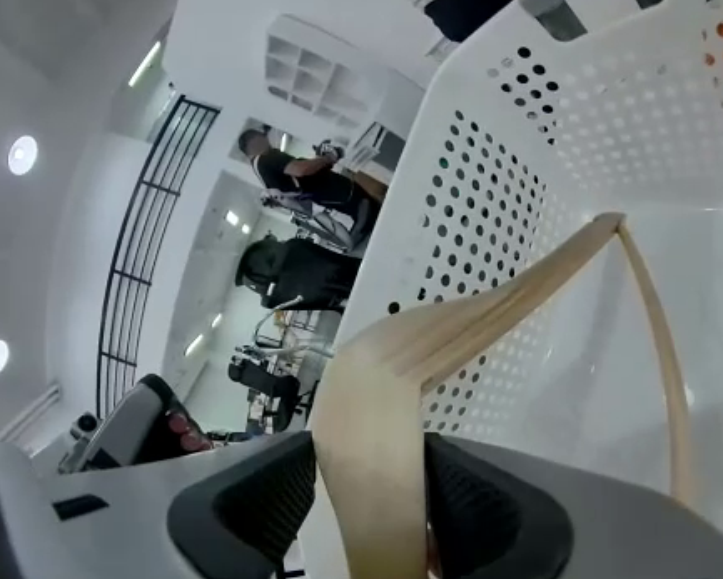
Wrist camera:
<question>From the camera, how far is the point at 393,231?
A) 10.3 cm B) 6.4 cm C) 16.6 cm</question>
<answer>C</answer>
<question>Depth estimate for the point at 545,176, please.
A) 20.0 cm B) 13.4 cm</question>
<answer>A</answer>
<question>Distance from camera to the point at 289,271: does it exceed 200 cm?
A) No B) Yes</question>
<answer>A</answer>
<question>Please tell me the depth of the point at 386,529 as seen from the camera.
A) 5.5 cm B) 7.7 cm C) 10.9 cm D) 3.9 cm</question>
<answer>B</answer>
